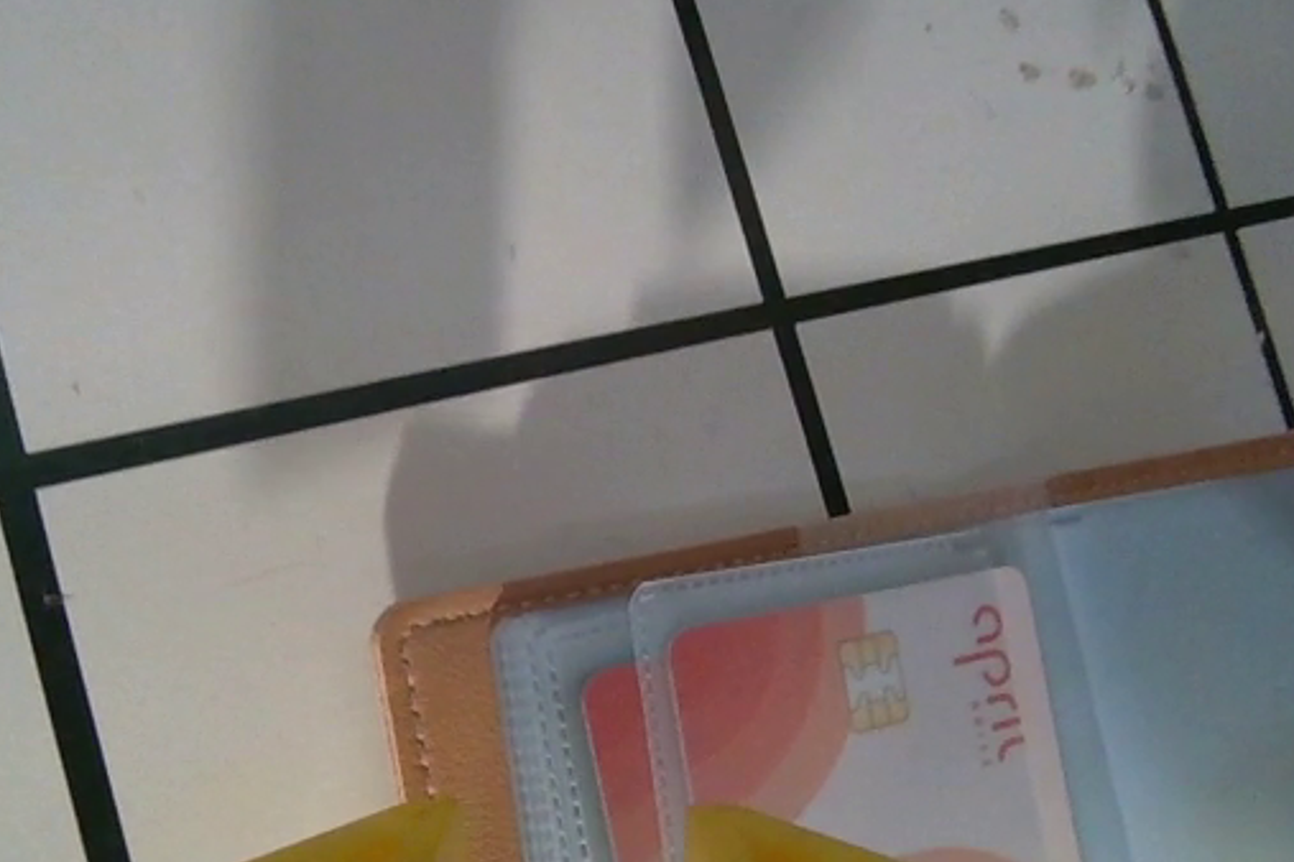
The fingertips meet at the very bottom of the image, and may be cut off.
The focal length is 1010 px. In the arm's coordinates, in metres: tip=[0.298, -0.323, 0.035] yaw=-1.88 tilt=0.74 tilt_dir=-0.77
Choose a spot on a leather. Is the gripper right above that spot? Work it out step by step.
Leather: pixel (435, 651)
Where the gripper would land: (487, 818)
Gap right in the picture ≈ -0.007 m
Gap up in the picture ≈ 0.020 m
Picture right, in the arm's axes = (cos(yaw), sin(yaw)) = (cos(-1.88), sin(-1.88)) = (-0.304, -0.953)
Picture up, in the arm's axes = (-sin(yaw), cos(yaw)) = (0.953, -0.304)
Move = gap right × picture right + gap up × picture up = -0.007 × (-0.304, -0.953) + 0.020 × (0.953, -0.304) = (0.021, 0.001) m
Target = tip + move = (0.298, -0.323) + (0.021, 0.001) = (0.319, -0.322) m
Distance to move = √(0.021² + 0.001²) = 0.021 m
Lined up (within 0.02 m)? 0.021 ≥ 0.02, so no
